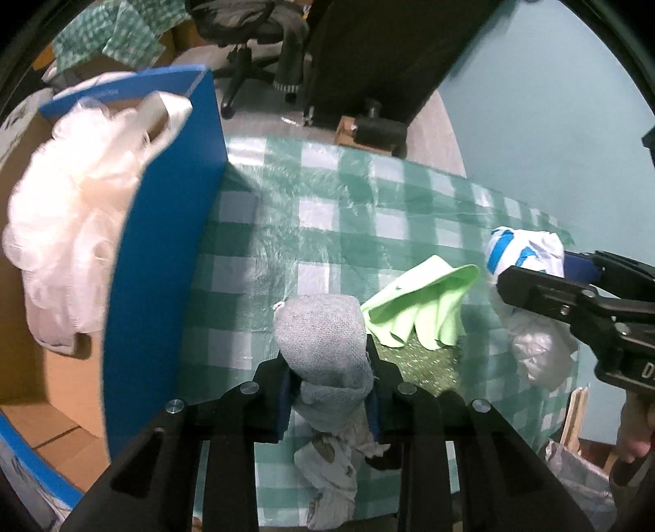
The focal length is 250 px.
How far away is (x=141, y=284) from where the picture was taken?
0.333 ft

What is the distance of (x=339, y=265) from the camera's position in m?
0.208

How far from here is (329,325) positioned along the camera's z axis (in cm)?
9.4

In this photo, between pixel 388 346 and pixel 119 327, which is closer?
pixel 119 327

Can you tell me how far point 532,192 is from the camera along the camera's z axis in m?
0.399

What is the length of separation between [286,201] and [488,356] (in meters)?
0.262

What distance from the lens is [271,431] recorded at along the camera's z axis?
62mm

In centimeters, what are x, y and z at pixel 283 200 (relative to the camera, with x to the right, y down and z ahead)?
(-3.6, -6.5, 20.8)

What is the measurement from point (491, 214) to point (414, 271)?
0.159 meters

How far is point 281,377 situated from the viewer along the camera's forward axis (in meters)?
0.085

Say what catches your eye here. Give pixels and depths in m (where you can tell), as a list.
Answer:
- blue cardboard box (159,245): 0.115 m
- white mesh puff (69,213)
- light green cloth (421,307): 0.200 m
- rolled grey cloth (321,339): 0.091 m

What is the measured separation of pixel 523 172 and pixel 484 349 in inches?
18.61

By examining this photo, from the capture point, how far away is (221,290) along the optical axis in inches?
7.32

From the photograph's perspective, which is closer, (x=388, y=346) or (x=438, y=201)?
(x=388, y=346)

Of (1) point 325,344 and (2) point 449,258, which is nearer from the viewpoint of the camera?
(1) point 325,344

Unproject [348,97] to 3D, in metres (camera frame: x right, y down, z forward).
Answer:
(0.090, -0.718, 0.826)

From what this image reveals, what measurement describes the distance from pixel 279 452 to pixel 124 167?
0.750 feet

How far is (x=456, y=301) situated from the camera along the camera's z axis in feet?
0.636
